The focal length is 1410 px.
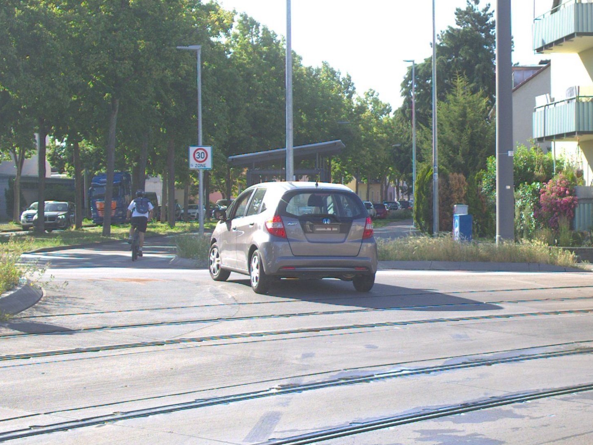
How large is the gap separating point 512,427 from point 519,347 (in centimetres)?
419

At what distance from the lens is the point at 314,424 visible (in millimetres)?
9085

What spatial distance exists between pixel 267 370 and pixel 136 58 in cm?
4147

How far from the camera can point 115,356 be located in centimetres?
1259

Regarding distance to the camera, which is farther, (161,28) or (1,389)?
(161,28)

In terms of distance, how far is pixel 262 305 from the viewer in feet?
57.6

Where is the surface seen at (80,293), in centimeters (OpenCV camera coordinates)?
(-283, 93, 1854)

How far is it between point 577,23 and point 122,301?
2548 cm

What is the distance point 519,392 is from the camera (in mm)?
10485

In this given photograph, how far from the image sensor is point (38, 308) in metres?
16.7

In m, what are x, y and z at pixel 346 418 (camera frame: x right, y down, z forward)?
(0.33, 1.29, 9.35)

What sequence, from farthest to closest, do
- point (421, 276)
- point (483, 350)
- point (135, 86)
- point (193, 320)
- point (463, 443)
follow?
1. point (135, 86)
2. point (421, 276)
3. point (193, 320)
4. point (483, 350)
5. point (463, 443)

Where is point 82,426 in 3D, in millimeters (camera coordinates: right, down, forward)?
(-1367, 1296, 9033)

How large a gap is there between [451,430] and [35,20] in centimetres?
4261

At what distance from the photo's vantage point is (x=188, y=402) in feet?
32.6

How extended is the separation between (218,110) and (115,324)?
1892 inches

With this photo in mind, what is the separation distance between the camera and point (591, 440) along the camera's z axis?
28.4 ft

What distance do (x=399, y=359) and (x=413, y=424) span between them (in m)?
3.28

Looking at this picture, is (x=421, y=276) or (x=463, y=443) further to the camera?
(x=421, y=276)

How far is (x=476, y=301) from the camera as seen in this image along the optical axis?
59.9 ft

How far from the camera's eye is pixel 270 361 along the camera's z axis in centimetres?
1241

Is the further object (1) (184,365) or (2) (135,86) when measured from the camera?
(2) (135,86)

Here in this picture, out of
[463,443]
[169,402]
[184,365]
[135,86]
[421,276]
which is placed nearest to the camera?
[463,443]
